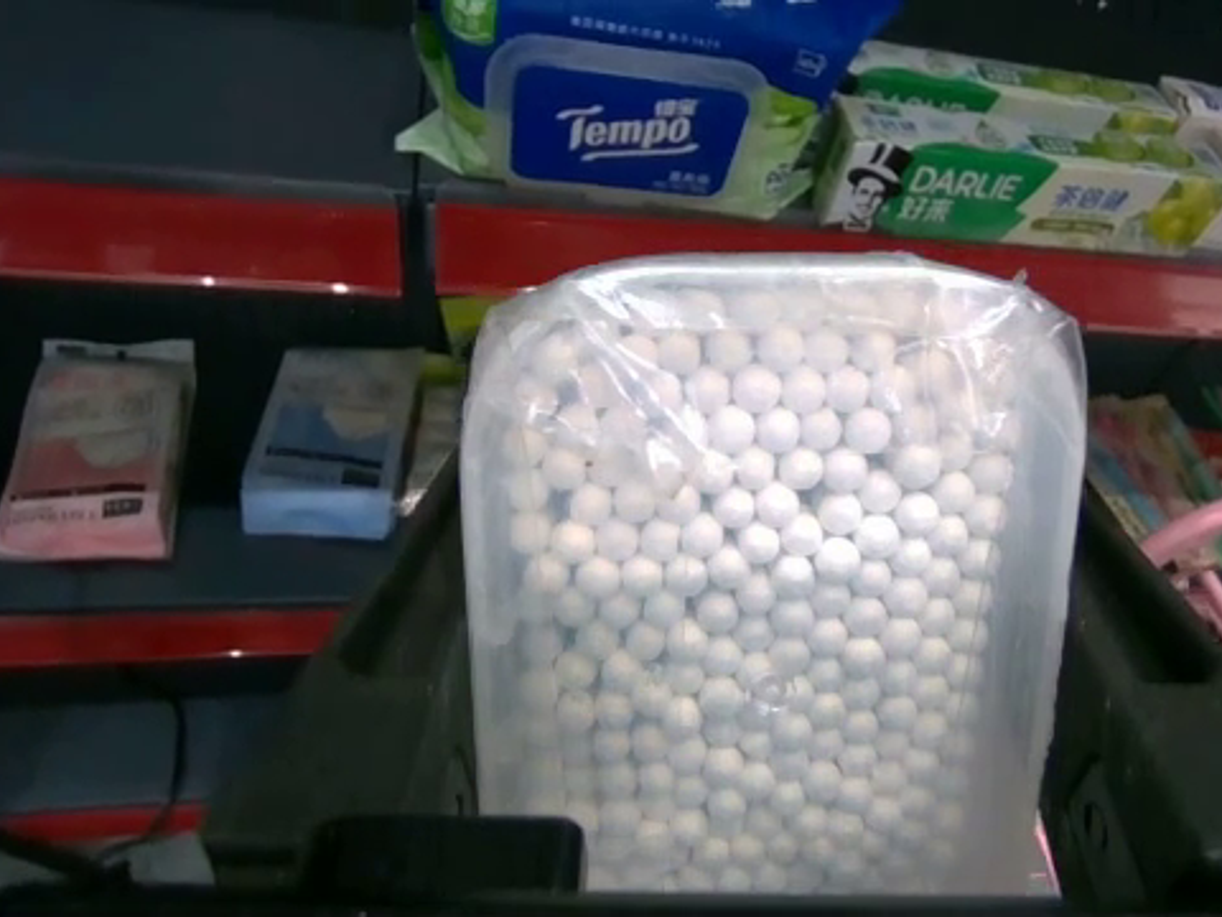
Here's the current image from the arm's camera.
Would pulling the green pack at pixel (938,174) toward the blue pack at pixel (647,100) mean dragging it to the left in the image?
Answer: Yes
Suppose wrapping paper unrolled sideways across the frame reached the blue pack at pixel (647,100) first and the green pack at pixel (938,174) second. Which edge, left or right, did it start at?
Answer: Left
